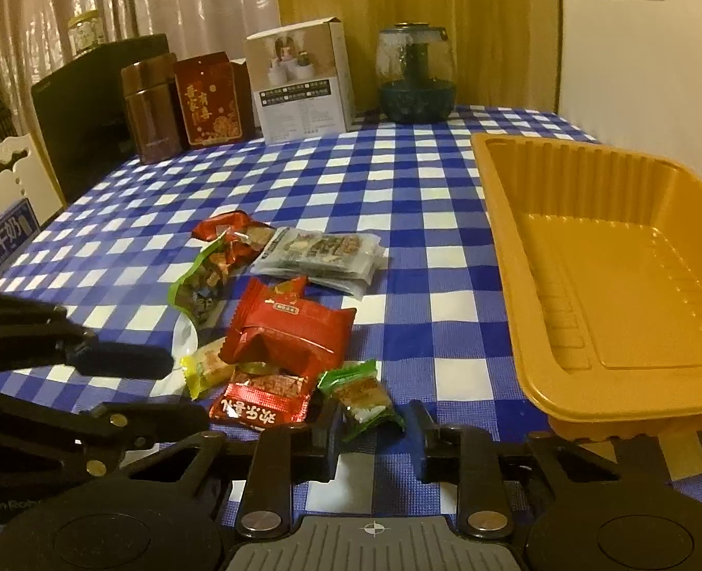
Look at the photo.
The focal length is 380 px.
The point at (x=125, y=264) lies at roughly 33.3 centimeters from the camera.
The z-distance from the camera to the point at (x=164, y=76) is 55.1 centimeters.
The z-distance from the camera to the point at (x=385, y=412) is 15.8 centimeters.
The point at (x=631, y=343) sits 18.3 centimeters from the camera.
